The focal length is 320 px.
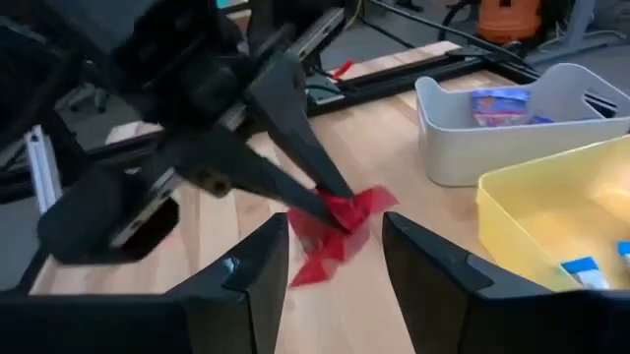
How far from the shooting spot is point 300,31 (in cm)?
17.3

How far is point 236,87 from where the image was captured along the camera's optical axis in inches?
5.86

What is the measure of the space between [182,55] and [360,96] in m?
0.44

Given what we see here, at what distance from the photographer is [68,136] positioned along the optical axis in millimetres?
475

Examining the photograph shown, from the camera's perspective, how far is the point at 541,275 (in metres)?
0.23

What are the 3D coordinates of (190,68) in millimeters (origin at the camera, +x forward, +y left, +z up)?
(144, 55, 48)

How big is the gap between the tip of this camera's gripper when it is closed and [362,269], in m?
0.21

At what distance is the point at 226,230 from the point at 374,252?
17.0 cm

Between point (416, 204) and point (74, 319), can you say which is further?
point (416, 204)

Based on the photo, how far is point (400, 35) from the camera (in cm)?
312.6

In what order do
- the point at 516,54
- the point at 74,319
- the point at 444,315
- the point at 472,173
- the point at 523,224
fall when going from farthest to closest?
the point at 516,54
the point at 472,173
the point at 523,224
the point at 444,315
the point at 74,319

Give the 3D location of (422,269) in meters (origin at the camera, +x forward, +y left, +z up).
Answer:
(0.079, -0.027, -0.023)

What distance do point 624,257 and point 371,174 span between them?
0.796ft

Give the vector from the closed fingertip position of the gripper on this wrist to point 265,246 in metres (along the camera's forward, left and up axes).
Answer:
(-0.032, 0.022, 0.002)

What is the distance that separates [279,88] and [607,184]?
14.19 inches

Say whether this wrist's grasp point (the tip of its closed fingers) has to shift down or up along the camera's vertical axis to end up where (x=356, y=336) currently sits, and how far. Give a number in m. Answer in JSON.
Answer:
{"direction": "down", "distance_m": 0.110}

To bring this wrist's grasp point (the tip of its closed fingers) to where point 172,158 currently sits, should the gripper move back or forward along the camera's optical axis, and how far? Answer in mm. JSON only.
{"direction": "forward", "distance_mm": 32}

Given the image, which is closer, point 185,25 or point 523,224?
point 185,25

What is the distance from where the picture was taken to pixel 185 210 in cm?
41.1

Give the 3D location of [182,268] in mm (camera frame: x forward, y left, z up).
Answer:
(337, 136, -98)

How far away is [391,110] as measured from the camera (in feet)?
1.72

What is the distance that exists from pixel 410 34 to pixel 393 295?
3.30 m

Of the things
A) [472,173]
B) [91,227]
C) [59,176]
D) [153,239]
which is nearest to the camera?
[91,227]

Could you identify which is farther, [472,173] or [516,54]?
[516,54]

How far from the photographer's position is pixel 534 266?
0.23m

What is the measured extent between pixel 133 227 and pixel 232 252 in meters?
0.10

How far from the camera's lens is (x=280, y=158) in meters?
0.47
